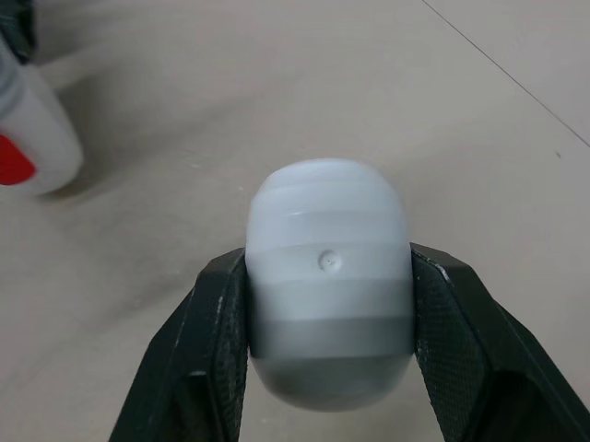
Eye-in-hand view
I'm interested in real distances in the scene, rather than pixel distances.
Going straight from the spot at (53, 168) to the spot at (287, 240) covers 0.14 m.
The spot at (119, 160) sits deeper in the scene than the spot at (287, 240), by 0.10 m.
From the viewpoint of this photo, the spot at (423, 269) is 0.08 m away.
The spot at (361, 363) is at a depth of 0.08 m.
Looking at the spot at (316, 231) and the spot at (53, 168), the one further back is the spot at (53, 168).
